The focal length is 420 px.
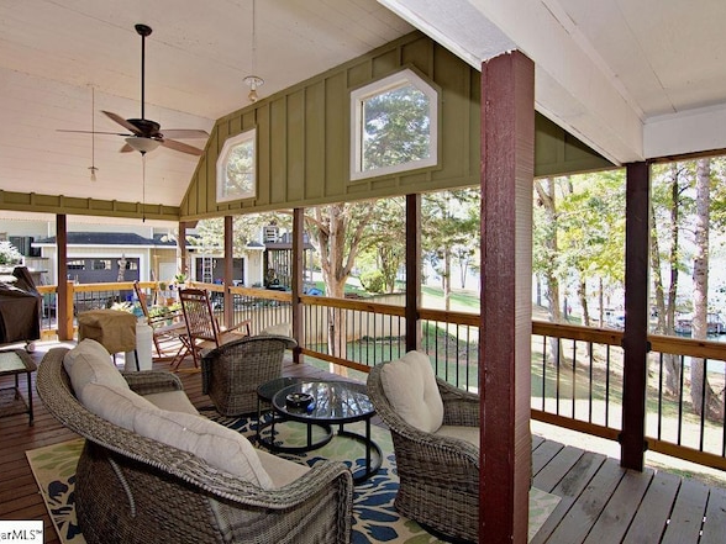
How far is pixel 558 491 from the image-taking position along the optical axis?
278cm

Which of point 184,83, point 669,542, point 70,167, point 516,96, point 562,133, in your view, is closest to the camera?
point 516,96

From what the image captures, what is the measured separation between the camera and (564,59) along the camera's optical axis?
5.47 ft

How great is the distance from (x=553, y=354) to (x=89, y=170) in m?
10.7

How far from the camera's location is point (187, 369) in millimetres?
5667

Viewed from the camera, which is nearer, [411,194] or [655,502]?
[655,502]

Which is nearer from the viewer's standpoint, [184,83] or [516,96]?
[516,96]

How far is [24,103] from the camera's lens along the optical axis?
5.87 meters

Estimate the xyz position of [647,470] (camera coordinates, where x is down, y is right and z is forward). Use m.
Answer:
(1.46, 2.10, 3.08)

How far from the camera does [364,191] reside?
4992 millimetres

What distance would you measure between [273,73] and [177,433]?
5058 millimetres

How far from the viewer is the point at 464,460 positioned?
6.92 ft

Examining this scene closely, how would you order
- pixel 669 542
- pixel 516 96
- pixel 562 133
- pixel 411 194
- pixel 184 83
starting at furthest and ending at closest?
pixel 184 83 > pixel 411 194 > pixel 562 133 > pixel 669 542 > pixel 516 96

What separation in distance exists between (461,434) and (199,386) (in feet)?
11.5

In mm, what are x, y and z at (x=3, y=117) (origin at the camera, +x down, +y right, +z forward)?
(-2169, -5052, 5957)

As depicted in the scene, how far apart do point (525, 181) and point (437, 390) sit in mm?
1736

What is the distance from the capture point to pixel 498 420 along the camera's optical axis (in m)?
1.43

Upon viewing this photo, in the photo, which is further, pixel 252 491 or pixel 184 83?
pixel 184 83

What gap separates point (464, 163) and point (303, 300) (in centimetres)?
308

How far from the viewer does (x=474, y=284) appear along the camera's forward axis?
13.4m

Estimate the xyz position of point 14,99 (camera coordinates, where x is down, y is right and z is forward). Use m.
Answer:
(-2.35, -4.75, 5.77)

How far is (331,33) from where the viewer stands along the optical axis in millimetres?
4476

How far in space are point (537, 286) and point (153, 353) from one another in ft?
28.9
